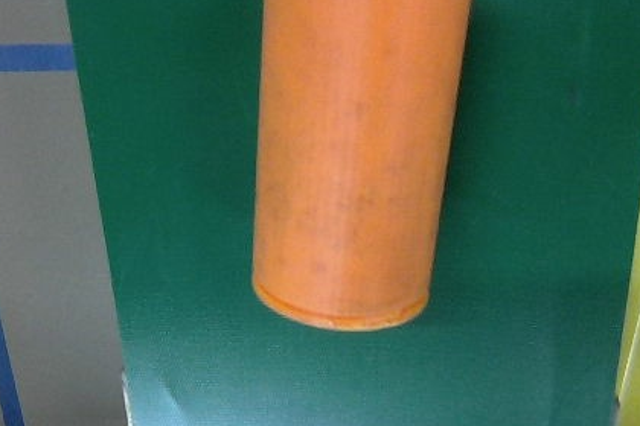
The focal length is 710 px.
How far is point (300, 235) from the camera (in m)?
0.17
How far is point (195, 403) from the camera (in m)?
0.23
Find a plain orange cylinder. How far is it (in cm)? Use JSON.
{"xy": [361, 35], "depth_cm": 14.5}
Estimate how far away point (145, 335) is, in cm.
21.9
